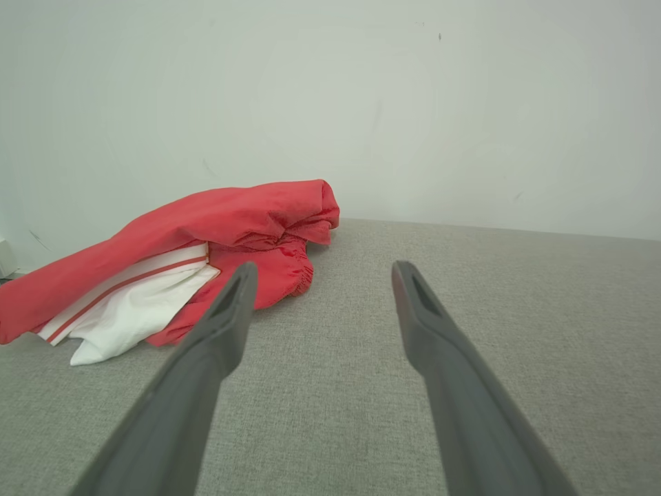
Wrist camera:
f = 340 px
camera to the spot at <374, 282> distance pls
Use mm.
329 millimetres.

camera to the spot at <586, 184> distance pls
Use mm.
597 millimetres.

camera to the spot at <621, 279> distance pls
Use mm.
348 millimetres.

